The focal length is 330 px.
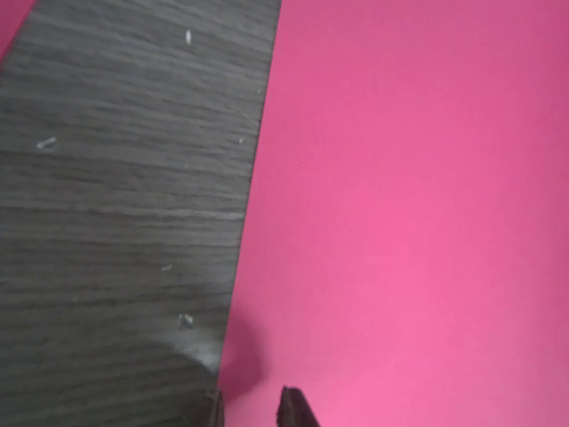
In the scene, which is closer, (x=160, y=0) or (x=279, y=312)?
(x=160, y=0)

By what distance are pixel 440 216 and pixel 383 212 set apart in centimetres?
2.6

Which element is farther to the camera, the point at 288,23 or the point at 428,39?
the point at 428,39

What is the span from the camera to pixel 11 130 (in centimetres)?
6.2

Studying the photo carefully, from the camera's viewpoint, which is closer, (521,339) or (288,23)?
(288,23)

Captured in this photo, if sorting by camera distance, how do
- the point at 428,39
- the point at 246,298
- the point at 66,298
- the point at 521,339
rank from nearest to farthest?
the point at 66,298
the point at 246,298
the point at 428,39
the point at 521,339

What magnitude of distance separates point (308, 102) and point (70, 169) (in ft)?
0.219

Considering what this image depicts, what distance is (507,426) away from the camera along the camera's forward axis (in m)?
0.150

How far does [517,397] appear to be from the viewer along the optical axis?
0.501ft

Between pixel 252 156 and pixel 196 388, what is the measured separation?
0.063 meters

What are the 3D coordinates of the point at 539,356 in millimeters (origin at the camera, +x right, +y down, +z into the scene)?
(111, 60, 158)

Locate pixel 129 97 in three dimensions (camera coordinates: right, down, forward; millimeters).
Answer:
(-37, -25, 74)

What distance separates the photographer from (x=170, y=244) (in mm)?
82

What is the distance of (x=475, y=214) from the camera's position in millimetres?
136

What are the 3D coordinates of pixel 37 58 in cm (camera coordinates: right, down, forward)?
(-5.2, -3.0, 6.3)

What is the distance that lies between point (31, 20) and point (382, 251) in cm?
11.1

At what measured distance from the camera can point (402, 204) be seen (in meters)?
0.119

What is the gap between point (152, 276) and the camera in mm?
80

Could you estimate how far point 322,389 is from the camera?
110mm

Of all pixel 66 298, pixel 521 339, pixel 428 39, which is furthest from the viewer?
pixel 521 339

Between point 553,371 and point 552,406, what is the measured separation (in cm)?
1.6

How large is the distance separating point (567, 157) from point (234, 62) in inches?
6.25

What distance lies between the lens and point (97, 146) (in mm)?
71
